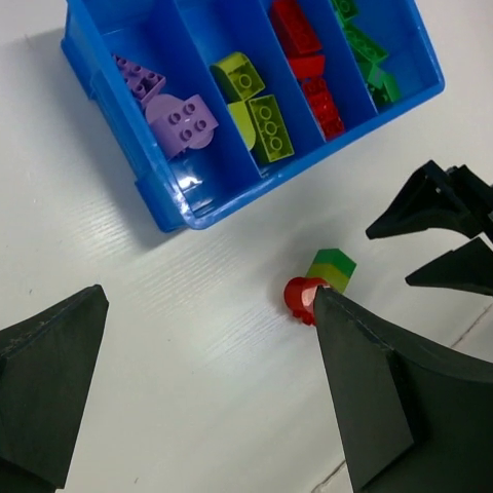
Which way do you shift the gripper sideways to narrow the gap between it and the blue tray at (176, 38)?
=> left
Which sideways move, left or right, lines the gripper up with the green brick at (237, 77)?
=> right
